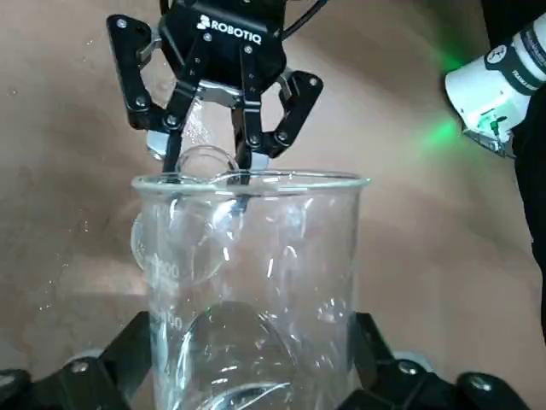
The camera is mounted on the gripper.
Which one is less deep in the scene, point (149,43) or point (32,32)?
Point (149,43)

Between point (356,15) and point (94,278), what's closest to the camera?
Point (94,278)

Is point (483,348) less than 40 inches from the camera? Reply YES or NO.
YES

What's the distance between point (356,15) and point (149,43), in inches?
Approximately 24.5 inches

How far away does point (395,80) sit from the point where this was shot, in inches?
Approximately 26.7 inches

